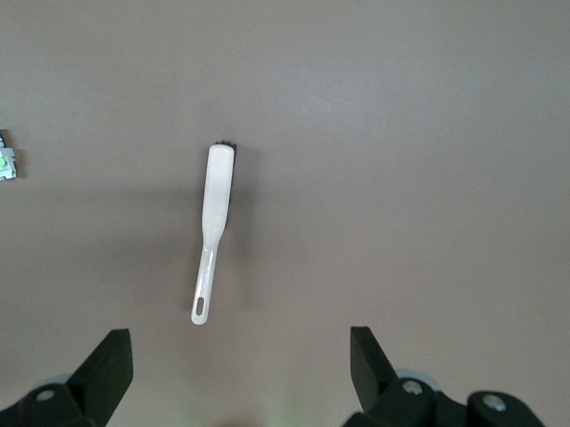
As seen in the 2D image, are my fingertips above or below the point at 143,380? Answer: Above.
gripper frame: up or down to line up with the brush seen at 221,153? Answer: Up.
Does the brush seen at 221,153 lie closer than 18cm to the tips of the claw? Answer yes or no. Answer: No.
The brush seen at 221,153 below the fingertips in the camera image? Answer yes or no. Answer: No.
